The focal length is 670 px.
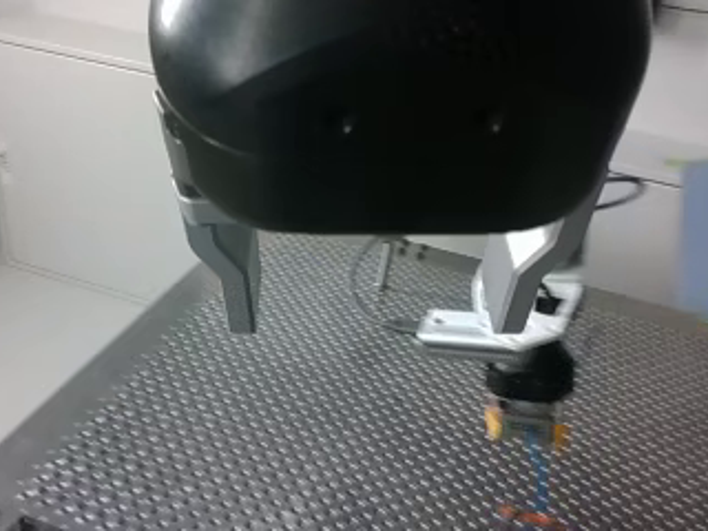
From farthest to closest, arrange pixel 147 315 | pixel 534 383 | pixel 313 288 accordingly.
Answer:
pixel 313 288, pixel 147 315, pixel 534 383

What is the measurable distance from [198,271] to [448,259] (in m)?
0.380

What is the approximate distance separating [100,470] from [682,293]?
88.9 cm

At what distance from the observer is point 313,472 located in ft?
2.090

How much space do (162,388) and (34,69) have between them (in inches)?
50.53

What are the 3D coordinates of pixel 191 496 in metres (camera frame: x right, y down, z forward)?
(-0.146, 0.207, 0.592)

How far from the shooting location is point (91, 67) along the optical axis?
5.284 ft

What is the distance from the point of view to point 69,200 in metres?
1.844

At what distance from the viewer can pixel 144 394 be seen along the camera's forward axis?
694mm

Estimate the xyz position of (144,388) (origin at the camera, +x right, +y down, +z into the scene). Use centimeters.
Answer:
(-22.2, 13.1, 70.3)

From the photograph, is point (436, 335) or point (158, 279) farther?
point (158, 279)

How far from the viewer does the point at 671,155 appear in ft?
4.833

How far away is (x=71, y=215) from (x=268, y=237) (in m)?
1.081

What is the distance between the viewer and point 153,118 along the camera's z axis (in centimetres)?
162.9

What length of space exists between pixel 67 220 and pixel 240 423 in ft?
4.653

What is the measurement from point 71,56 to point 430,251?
108.8cm

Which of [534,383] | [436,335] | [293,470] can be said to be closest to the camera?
[436,335]

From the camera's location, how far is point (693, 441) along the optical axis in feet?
2.483

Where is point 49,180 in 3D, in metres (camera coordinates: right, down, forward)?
(-0.837, -0.235, 1.830)

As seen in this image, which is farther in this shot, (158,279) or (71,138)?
(158,279)

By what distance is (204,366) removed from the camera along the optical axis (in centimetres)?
74.7

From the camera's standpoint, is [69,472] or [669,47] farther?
[669,47]

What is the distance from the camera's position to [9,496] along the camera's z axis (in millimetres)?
563
